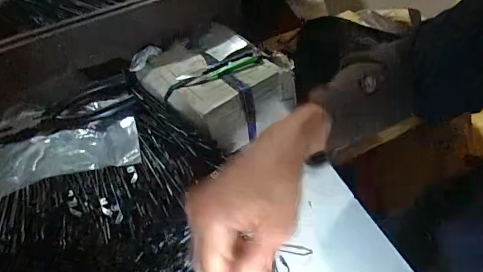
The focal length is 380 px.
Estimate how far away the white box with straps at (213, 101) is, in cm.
46.3
